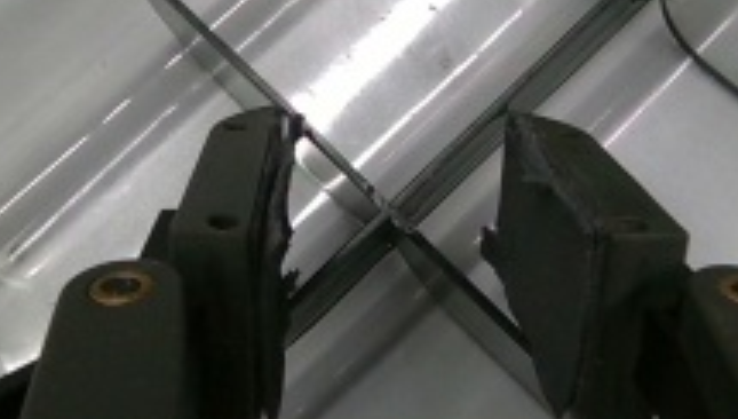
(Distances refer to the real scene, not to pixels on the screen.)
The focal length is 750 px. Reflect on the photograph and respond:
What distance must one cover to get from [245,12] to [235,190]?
7.2 centimetres

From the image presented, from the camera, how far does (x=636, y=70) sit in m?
0.13

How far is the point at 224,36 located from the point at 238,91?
0.048 ft

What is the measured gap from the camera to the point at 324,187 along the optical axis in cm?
12.5

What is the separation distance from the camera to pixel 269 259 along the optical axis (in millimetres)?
72

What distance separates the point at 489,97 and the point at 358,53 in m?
0.02

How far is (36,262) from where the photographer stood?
0.411 ft

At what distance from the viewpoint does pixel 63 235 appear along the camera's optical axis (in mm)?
126

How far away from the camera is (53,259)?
0.13 metres

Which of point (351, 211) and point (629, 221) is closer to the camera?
point (629, 221)

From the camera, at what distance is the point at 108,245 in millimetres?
126

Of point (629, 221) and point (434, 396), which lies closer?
point (629, 221)

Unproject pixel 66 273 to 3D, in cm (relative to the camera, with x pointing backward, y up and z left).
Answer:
(-12.5, -1.1, 5.1)

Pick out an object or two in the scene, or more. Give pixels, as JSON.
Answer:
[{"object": "thin clear divider wall", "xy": [214, 49]}]

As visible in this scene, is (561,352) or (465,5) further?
(465,5)

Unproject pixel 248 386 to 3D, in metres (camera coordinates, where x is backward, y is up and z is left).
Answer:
(-0.069, -0.016, 0.011)

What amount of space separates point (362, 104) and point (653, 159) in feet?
0.16

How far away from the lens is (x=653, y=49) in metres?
0.13
